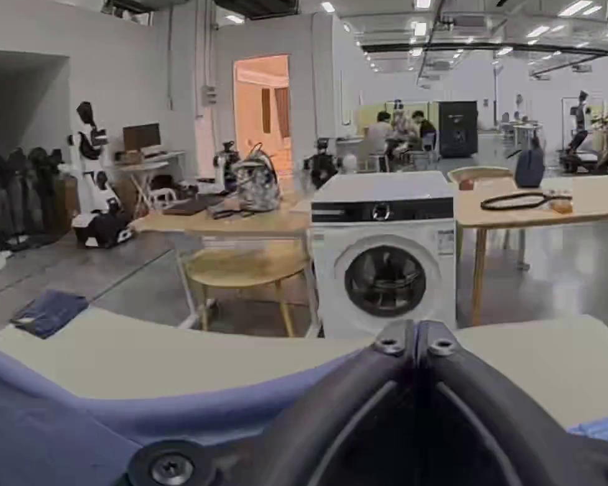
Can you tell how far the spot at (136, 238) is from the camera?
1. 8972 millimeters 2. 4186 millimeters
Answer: 2
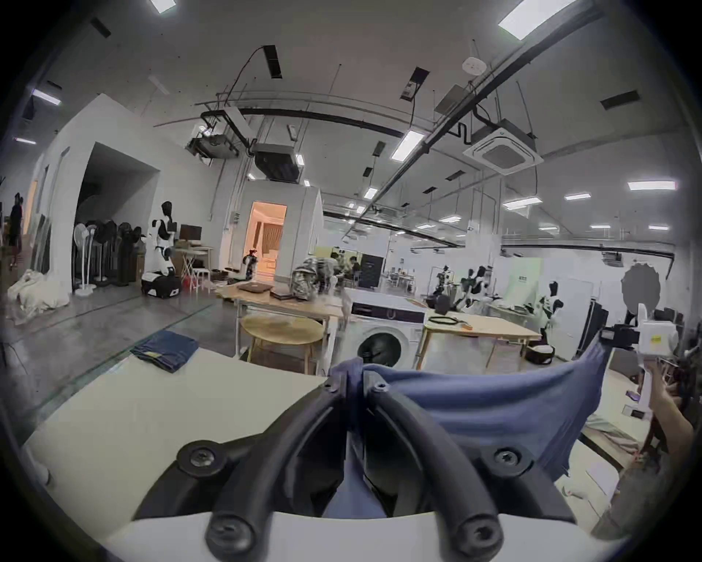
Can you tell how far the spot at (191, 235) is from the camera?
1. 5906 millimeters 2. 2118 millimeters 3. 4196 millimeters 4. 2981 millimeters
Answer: 3
